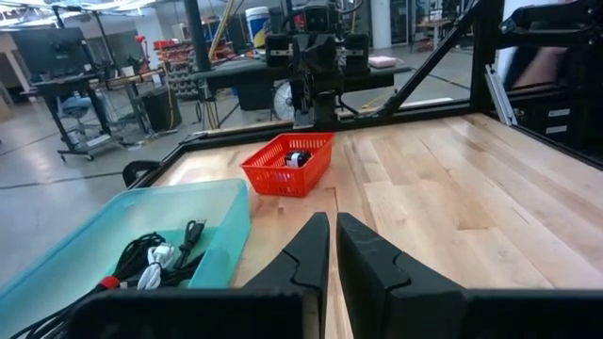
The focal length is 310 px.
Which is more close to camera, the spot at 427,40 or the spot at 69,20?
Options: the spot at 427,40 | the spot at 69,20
the spot at 69,20
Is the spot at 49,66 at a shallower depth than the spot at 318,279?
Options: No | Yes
No
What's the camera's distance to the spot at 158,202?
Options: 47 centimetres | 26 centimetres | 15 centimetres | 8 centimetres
47 centimetres
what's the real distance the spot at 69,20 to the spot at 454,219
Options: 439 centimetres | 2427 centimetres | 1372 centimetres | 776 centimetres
439 centimetres
